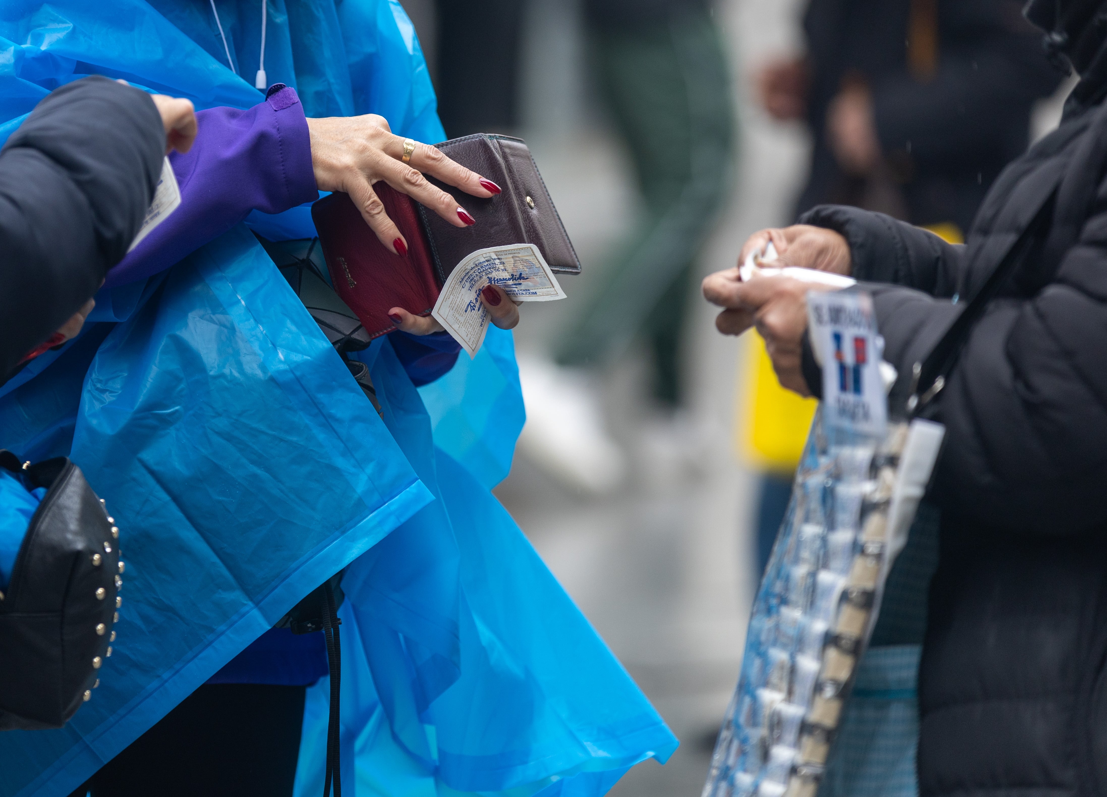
how far away is the black jacket sleeve at [892, 249] from the camera in this shot
Round it.
-> 5 feet
From where this photo was taken, how far away is the small printed card at [849, 360]?
A) 13 feet B) 7 feet C) 4 feet
-> C
